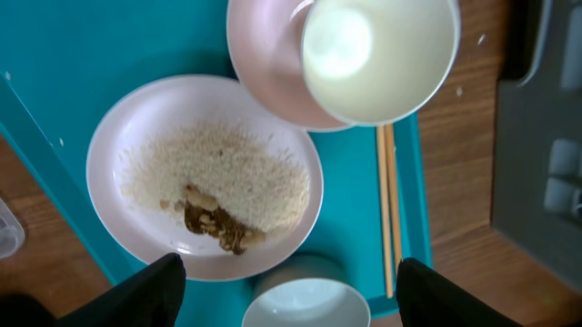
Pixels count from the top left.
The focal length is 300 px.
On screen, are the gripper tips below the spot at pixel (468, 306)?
no

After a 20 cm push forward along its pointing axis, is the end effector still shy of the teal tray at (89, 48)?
no

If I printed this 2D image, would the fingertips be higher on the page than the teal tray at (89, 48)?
no

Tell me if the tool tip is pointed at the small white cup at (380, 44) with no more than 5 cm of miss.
no

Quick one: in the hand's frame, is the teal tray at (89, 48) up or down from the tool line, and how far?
up by 5.5 cm

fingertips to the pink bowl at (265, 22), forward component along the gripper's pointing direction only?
14.6 cm

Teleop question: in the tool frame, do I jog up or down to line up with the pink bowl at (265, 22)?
up

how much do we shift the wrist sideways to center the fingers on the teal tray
left by 14.4 cm

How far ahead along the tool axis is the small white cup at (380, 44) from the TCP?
14.5 cm

